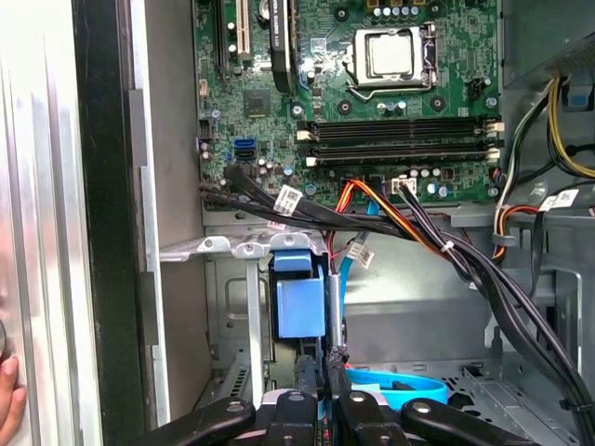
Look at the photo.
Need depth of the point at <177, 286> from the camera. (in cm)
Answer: In this image, the depth of the point at <177, 286> is roughly 24.5 cm.
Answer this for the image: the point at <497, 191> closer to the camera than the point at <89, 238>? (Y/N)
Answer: N
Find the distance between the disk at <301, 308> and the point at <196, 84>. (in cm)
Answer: The point at <196, 84> lies at a distance from the disk at <301, 308> of about 22.1 cm.
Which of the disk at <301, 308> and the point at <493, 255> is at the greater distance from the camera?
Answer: Comparing how far the disk at <301, 308> and the point at <493, 255> are from the camera, the farther is the point at <493, 255>.
